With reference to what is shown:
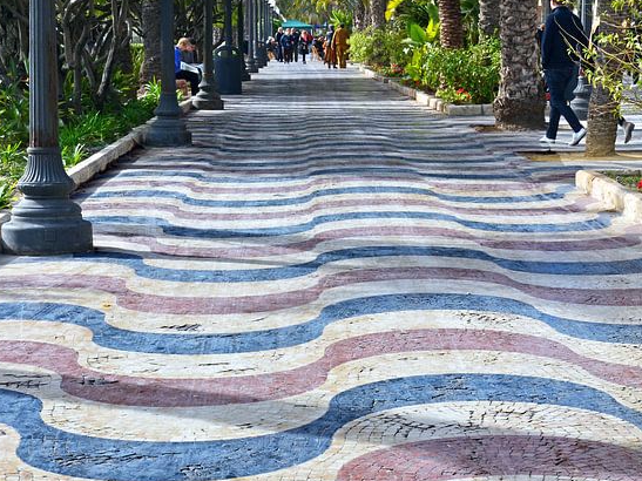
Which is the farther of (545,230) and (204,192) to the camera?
(204,192)

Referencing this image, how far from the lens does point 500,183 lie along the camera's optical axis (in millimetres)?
12795

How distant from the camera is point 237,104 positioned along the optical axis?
27.4 metres

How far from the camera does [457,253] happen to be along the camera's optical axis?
8.72 meters

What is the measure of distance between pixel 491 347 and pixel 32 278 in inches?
121

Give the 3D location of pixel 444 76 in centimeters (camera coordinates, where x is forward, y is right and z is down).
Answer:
(2463, 225, -299)

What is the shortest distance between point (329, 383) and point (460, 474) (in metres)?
1.30

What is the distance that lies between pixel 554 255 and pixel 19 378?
4114mm

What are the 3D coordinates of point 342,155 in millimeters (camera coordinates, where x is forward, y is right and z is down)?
(15563, 244, -980)

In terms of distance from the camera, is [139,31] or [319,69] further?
[319,69]

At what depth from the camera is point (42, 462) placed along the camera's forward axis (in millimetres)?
4674

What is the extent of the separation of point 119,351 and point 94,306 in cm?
102

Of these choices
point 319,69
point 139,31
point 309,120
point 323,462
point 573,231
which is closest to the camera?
point 323,462

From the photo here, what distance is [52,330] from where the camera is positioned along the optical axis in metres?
6.66

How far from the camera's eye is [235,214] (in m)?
10.8

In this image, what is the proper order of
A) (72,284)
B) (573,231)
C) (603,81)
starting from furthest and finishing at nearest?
(603,81) > (573,231) > (72,284)

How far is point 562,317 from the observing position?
6.87m

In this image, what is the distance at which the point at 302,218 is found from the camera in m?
10.4

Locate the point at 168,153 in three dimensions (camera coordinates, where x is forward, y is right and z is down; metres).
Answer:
(16.38, -1.84, -1.05)

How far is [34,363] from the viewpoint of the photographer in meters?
6.03

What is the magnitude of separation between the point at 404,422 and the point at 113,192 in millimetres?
7427

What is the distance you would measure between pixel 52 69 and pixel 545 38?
28.7 ft

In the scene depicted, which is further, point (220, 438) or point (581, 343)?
point (581, 343)
